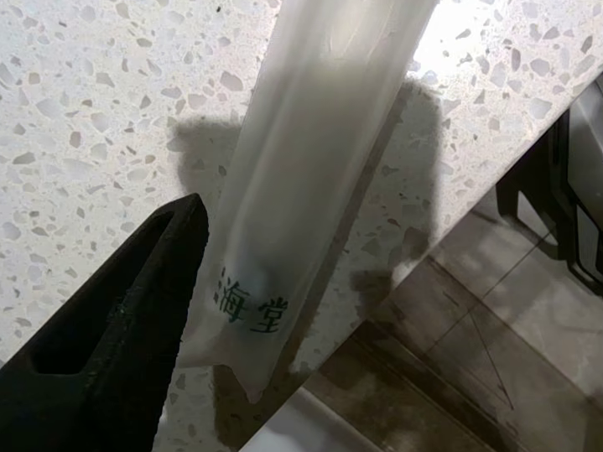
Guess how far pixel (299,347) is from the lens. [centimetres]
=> 15.6 centimetres.
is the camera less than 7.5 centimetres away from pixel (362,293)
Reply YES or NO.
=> NO.
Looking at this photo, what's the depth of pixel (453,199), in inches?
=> 5.6 inches.
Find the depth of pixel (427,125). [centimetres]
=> 13.8 centimetres.
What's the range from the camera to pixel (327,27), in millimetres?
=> 124 millimetres.
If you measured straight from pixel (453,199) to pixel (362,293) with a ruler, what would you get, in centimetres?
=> 3.6 centimetres.
